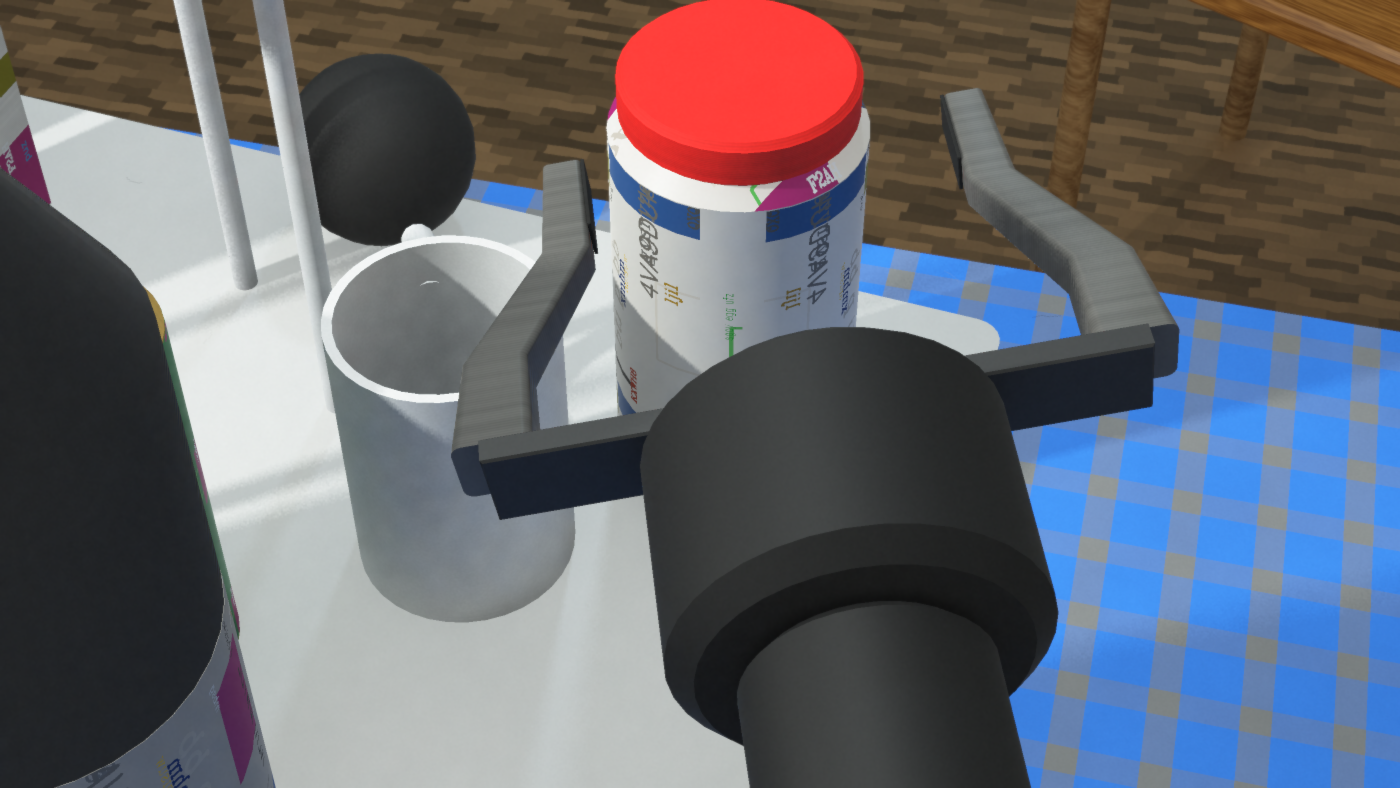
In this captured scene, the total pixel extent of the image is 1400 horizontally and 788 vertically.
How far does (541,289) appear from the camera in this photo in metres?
0.44

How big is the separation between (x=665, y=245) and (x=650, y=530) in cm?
21.0

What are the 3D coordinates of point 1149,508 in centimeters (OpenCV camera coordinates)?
(14.3, 3.6, 68.1)

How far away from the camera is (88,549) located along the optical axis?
1.283 feet

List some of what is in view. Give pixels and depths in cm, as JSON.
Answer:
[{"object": "mug", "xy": [407, 438], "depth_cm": 59.0}]

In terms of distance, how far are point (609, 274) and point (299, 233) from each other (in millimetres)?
137

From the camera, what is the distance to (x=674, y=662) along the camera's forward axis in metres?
0.38

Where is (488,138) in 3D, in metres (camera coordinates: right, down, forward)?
(-0.220, -0.266, 2.233)

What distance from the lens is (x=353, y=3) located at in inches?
94.31

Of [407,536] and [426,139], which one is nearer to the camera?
[407,536]

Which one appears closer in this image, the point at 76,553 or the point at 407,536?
the point at 76,553

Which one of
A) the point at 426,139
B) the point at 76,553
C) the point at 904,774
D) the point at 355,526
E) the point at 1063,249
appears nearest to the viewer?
the point at 904,774

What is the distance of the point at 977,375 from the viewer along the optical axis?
394 mm

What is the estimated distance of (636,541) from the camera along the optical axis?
67.0 cm

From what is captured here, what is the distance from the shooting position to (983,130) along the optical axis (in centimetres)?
45.6

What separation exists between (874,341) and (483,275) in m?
0.27

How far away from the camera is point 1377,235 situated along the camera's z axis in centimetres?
213.1
